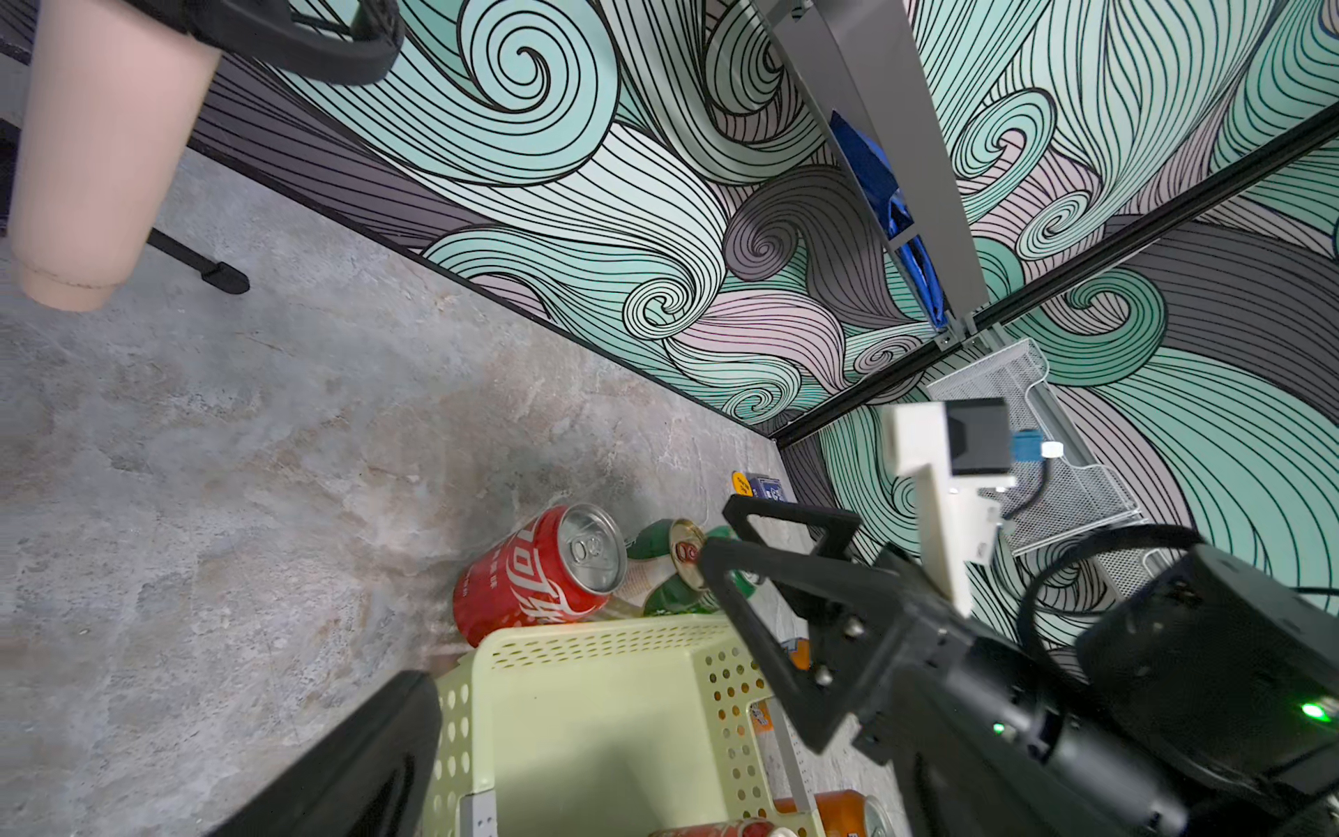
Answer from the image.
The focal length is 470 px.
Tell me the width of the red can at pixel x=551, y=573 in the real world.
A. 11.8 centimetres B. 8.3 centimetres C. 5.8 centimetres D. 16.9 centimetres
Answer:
C
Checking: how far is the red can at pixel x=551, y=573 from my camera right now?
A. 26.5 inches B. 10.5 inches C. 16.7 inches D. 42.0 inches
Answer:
B
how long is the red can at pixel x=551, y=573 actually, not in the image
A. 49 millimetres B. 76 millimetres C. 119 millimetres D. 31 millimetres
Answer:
C
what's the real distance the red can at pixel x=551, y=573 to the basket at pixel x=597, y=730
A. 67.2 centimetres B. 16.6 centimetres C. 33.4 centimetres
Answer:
B
